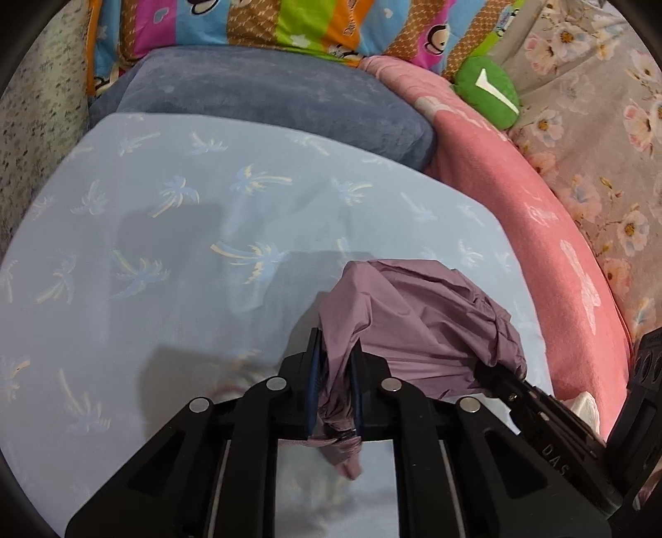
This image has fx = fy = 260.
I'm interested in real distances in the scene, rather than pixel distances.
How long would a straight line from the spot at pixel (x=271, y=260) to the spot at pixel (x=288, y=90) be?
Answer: roughly 360 millimetres
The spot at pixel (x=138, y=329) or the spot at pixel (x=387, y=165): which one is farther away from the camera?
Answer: the spot at pixel (x=387, y=165)
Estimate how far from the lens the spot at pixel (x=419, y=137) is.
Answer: roughly 542 millimetres
